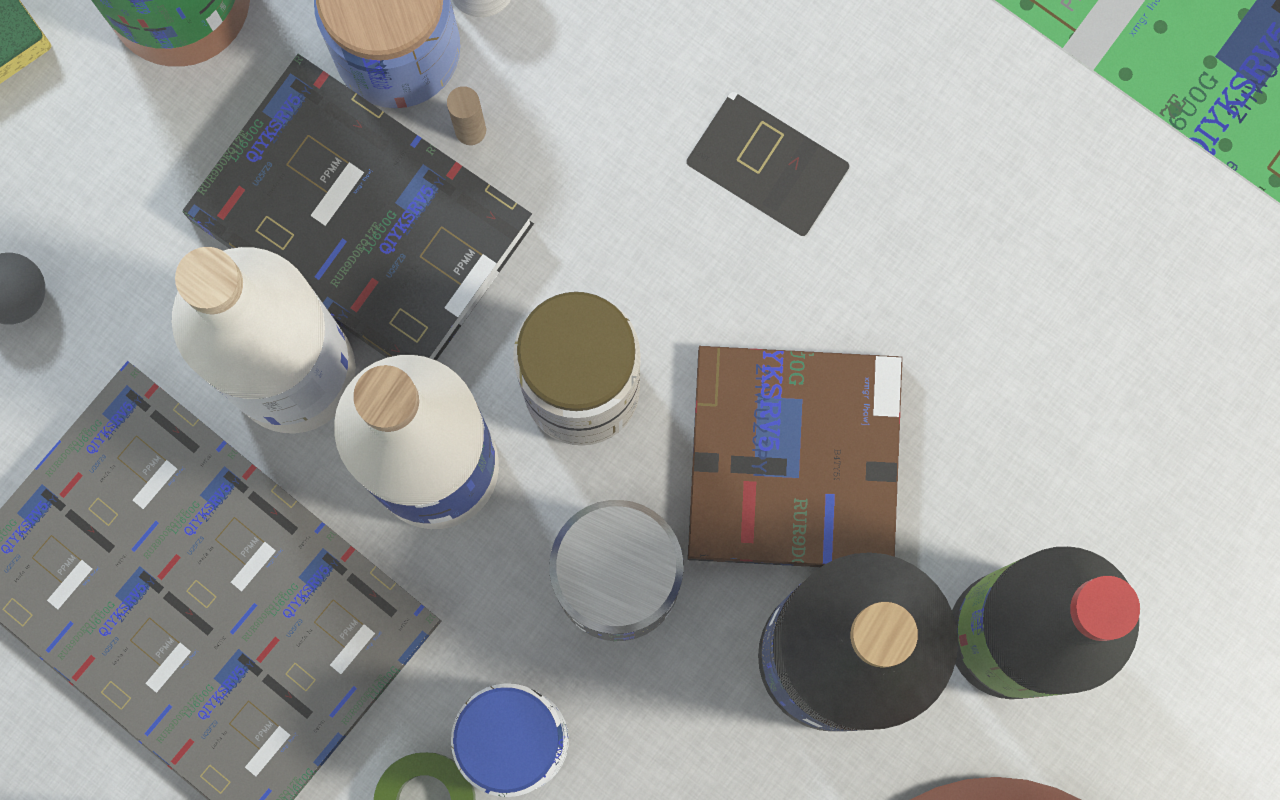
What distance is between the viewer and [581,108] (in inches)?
59.23

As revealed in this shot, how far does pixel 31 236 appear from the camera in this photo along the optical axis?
4.897 ft

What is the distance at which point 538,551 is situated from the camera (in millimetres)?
1467

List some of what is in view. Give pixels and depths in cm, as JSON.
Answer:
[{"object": "bottle", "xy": [417, 441], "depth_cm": 124.0}]

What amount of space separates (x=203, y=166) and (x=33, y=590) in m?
0.274

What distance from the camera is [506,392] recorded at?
1.480 metres

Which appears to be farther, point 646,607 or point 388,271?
point 388,271

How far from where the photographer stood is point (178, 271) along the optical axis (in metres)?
1.184

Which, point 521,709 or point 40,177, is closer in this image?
point 521,709

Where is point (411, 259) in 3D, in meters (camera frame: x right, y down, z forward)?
(-0.135, -0.083, 1.461)

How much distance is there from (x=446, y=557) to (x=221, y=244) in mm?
234

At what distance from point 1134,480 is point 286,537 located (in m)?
0.504

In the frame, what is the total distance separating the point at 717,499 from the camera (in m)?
1.452

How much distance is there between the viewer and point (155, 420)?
146.0 cm

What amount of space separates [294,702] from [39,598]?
162 mm

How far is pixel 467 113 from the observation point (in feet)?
4.711

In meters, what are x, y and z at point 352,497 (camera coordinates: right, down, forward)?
(-0.171, 0.058, 1.472)
